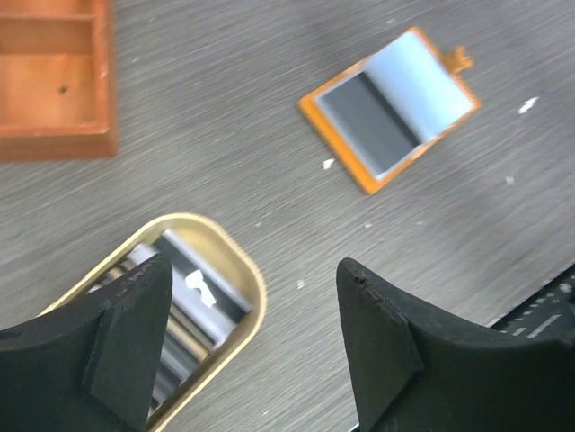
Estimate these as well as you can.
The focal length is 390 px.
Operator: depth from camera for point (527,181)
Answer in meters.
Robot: 0.394 m
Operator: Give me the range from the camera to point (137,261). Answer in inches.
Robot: 9.9 in
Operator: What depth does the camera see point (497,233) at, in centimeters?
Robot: 37.1 cm
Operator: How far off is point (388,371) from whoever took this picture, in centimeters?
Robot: 9.4 cm
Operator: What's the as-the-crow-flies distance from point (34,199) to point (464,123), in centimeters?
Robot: 38.3 cm
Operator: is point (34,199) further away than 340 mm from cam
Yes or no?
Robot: No
